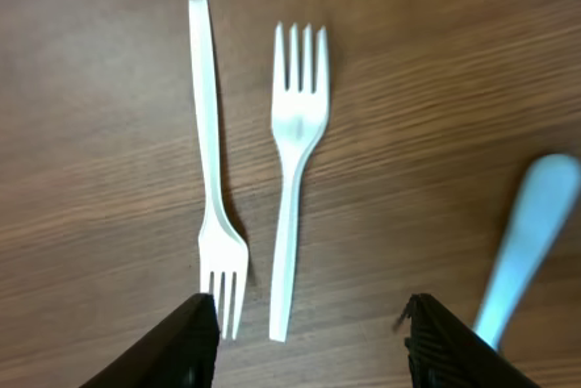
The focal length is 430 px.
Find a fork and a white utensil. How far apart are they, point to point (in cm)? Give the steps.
Fork: at (299, 96), depth ≈ 20.2 cm
White utensil: at (554, 182), depth ≈ 18.9 cm
Offset across the image ≈ 12.1 cm
Depth offset = 20.2 - 18.9 = 1.3 cm
Total distance = sqrt(offset across the image^2 + depth offset^2) = sqrt(12.1^2 + 1.3^2) = 12.2 cm
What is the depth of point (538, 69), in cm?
18.8
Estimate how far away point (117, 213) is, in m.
0.23
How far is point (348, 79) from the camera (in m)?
0.20
